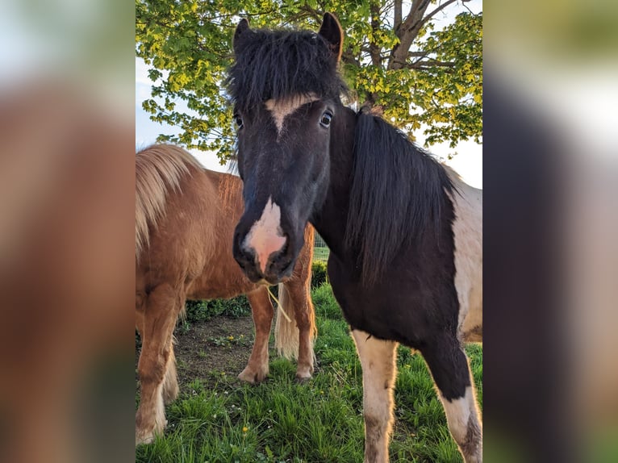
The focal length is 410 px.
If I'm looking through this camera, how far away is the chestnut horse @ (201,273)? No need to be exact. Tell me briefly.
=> Somewhere near 2.2 m.
